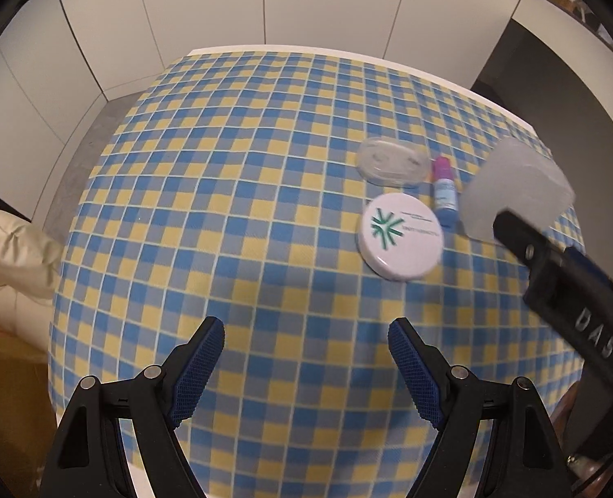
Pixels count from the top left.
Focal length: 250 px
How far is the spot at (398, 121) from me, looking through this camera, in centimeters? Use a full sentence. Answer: The camera is separated from the spot at (398, 121) by 18.2 centimeters.
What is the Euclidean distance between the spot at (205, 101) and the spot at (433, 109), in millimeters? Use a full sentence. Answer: The distance from the spot at (205, 101) to the spot at (433, 109) is 213 millimeters.
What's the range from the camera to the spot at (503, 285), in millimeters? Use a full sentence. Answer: In this image, the depth of the spot at (503, 285) is roughly 140 millimeters.
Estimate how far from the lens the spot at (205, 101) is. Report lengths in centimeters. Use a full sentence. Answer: The spot at (205, 101) is at a depth of 17.9 centimeters.
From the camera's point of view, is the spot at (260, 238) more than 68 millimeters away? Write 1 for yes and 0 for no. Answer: 1
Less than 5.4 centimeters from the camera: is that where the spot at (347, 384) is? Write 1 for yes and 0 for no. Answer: 0
